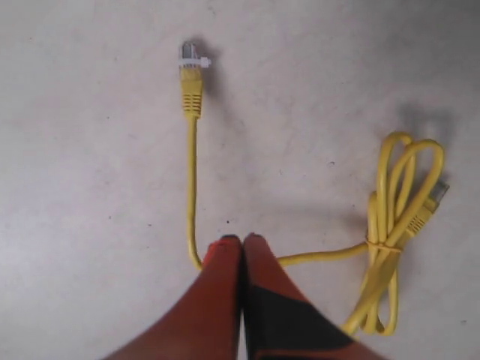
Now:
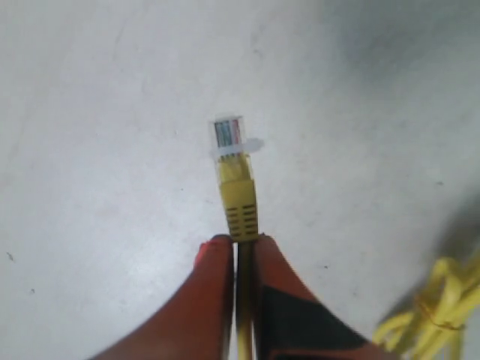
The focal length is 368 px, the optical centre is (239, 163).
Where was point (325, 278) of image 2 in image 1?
[221, 232]
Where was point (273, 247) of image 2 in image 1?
on the gripper
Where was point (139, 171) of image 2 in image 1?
[67, 87]
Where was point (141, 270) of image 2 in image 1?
[38, 192]
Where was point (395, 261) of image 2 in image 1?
[283, 225]
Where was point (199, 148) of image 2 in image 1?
[137, 80]
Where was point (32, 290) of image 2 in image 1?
out of view
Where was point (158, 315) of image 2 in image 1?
on the gripper
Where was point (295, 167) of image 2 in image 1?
[221, 122]
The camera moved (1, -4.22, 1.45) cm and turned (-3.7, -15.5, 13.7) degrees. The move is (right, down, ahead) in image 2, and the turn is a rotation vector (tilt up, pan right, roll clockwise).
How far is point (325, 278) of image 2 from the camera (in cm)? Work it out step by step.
Same point in image 1: (221, 232)
Lens distortion: small
With the camera's turn undone = (221, 232) rotated by (3.7, 15.5, -13.7) degrees = (335, 200)
Disparity in y = 200 − 278 = -78 px
Pixels from centre = 200 − 163 = 37 px
Depth = (focal length × move down − pixels from centre × move ahead) ÷ disparity = (368 × (-4.22) − 37 × 1.45) ÷ (-78) = (-1552.96 − 53.65) ÷ (-78) = -1606.61 ÷ (-78) = 20.6 cm
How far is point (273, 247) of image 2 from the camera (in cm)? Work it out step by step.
Same point in image 1: it moves with the camera, so can't triangulate
Depth by eye ≈ 10.7 cm
